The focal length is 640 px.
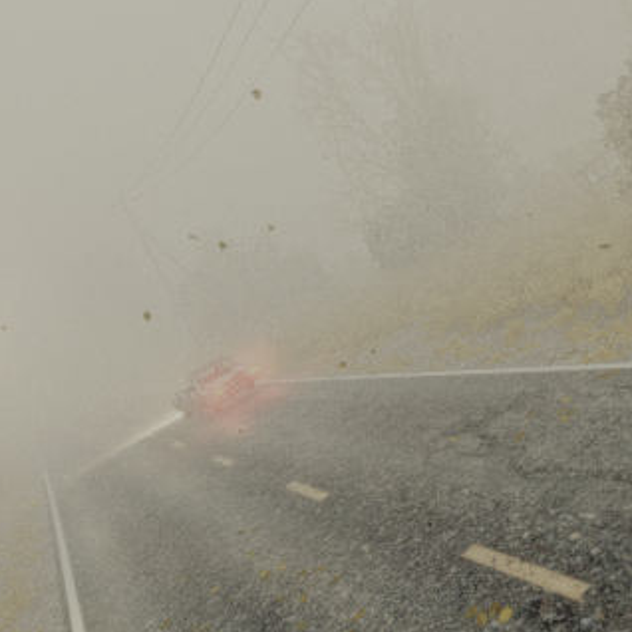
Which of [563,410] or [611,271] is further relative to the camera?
[611,271]

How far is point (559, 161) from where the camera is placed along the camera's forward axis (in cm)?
2662

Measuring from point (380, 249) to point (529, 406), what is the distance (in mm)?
20921

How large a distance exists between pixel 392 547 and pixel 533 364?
4.68 meters

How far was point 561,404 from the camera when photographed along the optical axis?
308 inches

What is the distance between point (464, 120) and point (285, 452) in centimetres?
1866

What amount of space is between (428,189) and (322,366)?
1206cm

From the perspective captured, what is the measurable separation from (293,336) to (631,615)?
2201 cm

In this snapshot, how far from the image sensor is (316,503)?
9124 mm

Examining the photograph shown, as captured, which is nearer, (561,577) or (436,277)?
(561,577)

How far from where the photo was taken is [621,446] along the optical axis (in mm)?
6135

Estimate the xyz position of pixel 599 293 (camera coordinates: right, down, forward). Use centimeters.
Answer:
(491, -39, 1045)

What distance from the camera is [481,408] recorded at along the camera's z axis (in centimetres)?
915

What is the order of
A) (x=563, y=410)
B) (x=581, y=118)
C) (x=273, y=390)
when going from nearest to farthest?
1. (x=563, y=410)
2. (x=273, y=390)
3. (x=581, y=118)

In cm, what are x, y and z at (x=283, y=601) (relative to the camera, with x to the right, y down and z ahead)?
(-33, 319, 712)

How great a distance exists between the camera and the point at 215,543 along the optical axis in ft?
32.7

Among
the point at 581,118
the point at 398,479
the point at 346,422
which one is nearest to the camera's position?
the point at 398,479

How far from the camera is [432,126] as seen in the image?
2697cm

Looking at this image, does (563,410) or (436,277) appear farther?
(436,277)
